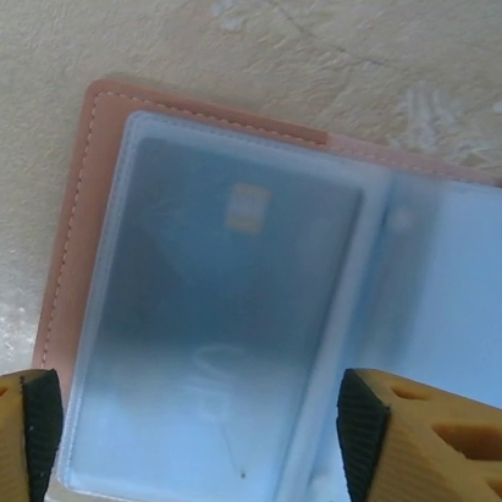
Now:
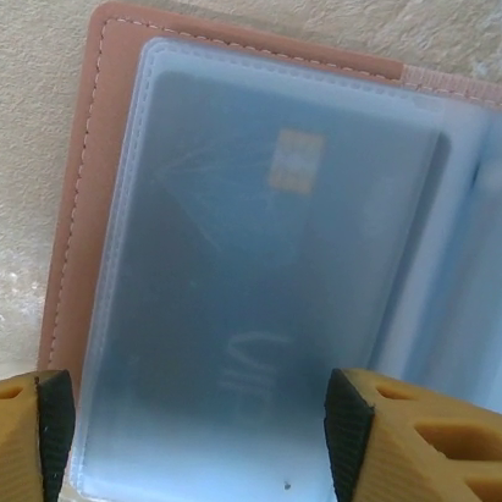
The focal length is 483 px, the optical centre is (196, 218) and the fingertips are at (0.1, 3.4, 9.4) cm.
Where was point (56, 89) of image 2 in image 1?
[62, 156]
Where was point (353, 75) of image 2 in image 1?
[292, 141]
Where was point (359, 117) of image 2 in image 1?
[297, 175]
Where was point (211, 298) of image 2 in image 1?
[181, 316]
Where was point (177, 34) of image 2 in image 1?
[155, 106]
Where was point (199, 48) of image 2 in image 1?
[172, 118]
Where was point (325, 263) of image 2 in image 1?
[272, 287]
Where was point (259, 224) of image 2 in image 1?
[219, 257]
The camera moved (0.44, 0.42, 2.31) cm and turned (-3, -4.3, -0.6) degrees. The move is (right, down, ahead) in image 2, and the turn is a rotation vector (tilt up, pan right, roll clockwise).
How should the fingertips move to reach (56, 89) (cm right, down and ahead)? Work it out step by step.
In image 1: (62, 156)
Lens distortion: small
Corrected for the turn = (62, 156) rotated by (3, 4.3, 0.6) degrees = (100, 130)
Parallax in x = 100 - 56 = 44 px
Pixels from centre = 100 - 196 = -96 px
Depth = (focal length * move right - pixels from centre * move ahead) / parallax = (483 * 0.44 - (-96) * 2.31) / 44 = (212.52 - (-221.76)) / 44 = 434.28 / 44 = 9.9 cm
Right of the camera = (x - centre x) * depth / focal length = (56 - 196) * 9.9 / 483 = -2.9 cm
Down from the camera = (y - centre y) * depth / focal length = (89 - 218) * 9.9 / 483 = -2.6 cm
From the fingertips = (right, down, depth) - fingertips = (-2.9, -2.6, 9.9) - (0.1, 3.4, 9.4) = (-3.0, -6.0, 0.5) cm
Is that point where the fingertips would close? no
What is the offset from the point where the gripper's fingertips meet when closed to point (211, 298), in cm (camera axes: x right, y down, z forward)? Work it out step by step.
In image 1: (181, 316)
Lens distortion: small
Corrected for the turn = (181, 316) rotated by (3, 4.3, 0.6) degrees = (216, 290)
Parallax in y = 290 - 298 = -8 px, too small to triangulate
Depth by eye ≈ 10.2 cm
Right of the camera = (x - centre x) * depth / focal length = (211 - 196) * 10.2 / 483 = 0.3 cm
Down from the camera = (y - centre y) * depth / focal length = (298 - 218) * 10.2 / 483 = 1.7 cm
From the fingertips = (right, down, depth) - fingertips = (0.3, 1.7, 10.2) - (0.1, 3.4, 9.4) = (0.2, -1.7, 0.8) cm
Is that point where the fingertips would close? maybe
